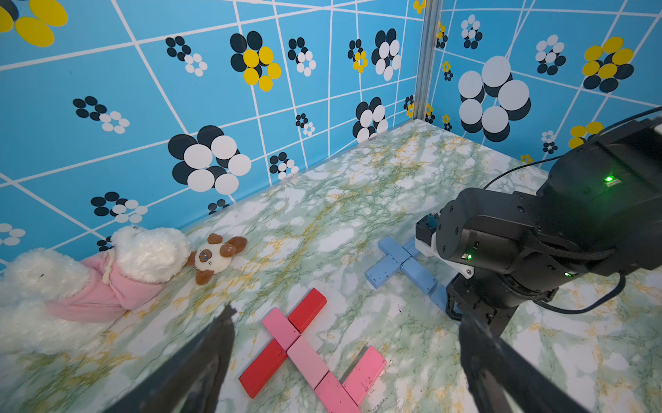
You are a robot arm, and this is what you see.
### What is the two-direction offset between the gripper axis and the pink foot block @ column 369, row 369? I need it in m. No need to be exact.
right: 0.04 metres / down: 0.25 metres

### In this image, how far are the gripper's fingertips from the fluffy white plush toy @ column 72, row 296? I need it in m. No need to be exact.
approx 0.43 metres

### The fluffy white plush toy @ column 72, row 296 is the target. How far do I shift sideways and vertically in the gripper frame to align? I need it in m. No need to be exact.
left: 0.36 metres / down: 0.17 metres

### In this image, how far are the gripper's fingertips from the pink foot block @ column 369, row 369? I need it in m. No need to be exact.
approx 0.28 metres

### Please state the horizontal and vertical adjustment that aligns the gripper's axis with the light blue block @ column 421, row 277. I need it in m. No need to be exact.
right: 0.14 metres / down: 0.22 metres

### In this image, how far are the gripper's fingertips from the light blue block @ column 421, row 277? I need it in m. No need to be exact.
approx 0.35 metres

